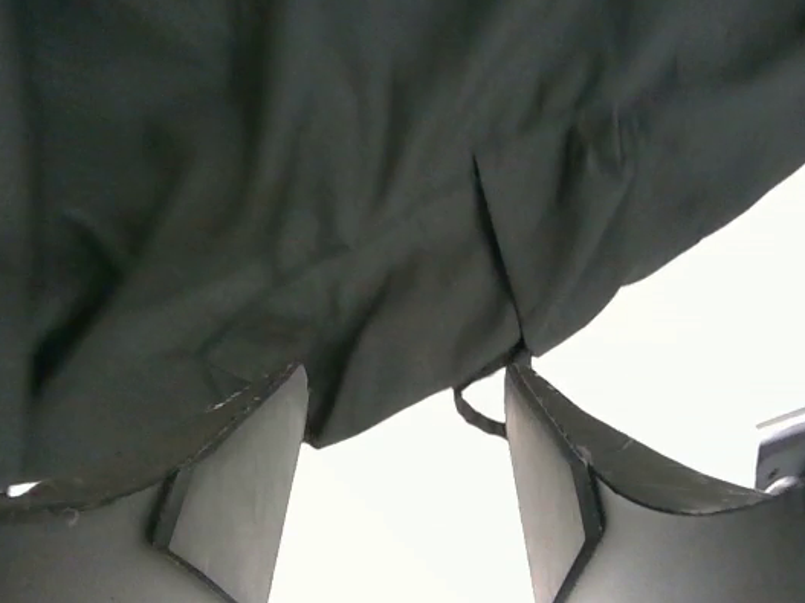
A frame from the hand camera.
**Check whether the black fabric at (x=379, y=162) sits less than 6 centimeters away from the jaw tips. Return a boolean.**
False

